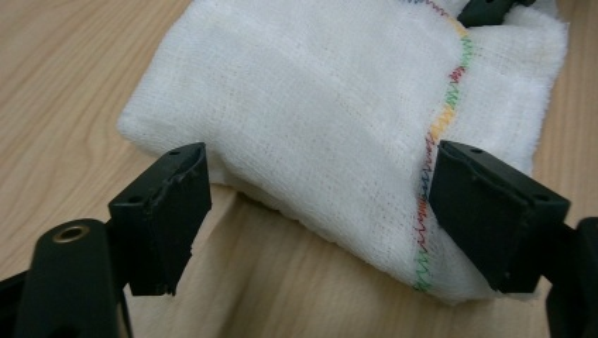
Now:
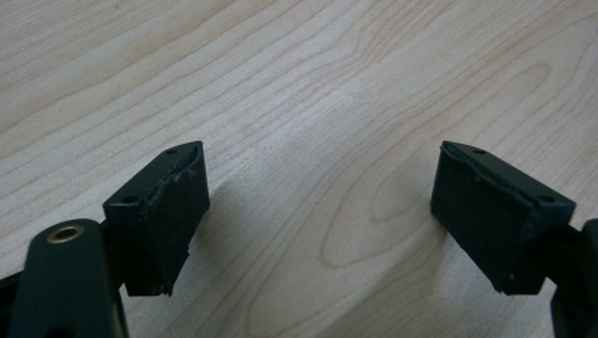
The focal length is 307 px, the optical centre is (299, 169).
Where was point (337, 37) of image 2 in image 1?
out of view
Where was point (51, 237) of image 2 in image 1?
on the gripper
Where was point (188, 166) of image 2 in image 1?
on the gripper
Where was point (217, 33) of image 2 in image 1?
out of view
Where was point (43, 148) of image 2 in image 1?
out of view
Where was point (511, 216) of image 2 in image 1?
on the gripper
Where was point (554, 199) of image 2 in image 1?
on the gripper
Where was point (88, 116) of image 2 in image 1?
out of view
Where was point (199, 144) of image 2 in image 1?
on the gripper
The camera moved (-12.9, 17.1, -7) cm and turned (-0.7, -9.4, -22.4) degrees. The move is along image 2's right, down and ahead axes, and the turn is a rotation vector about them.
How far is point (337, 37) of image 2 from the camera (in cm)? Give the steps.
In image 1: out of view, so can't triangulate
Depth ≈ 13.5 cm
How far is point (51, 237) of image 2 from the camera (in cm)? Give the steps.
In image 1: it moves with the camera, so can't triangulate
Depth ≈ 6.0 cm
